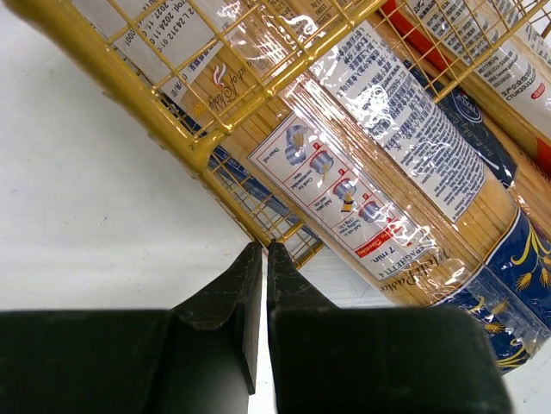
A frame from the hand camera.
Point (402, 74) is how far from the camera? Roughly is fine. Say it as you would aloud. One hundred thirty-seven millimetres.
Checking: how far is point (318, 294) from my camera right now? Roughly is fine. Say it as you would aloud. Eighty-eight millimetres.
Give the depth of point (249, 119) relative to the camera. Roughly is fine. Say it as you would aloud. One hundred twenty-six millimetres.
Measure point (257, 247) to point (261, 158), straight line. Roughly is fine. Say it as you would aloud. Thirty-five millimetres.
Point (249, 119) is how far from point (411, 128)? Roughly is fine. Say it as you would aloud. Sixty-five millimetres.
